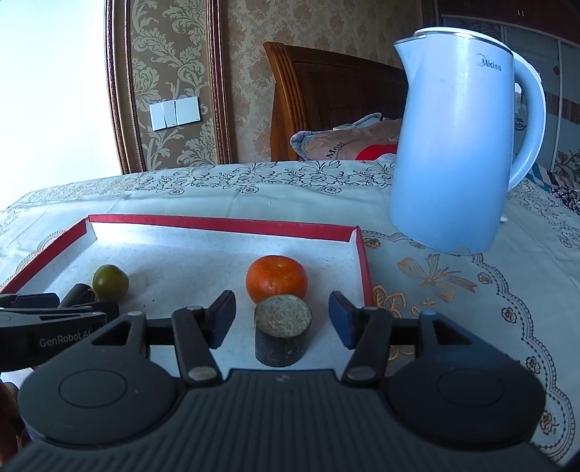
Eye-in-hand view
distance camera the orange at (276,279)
~17.6 centimeters
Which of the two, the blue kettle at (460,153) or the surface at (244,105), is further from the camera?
The surface at (244,105)
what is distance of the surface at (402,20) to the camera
~152.1 centimeters
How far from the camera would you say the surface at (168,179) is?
~46.1 centimeters
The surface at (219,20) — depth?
~73.1 centimeters
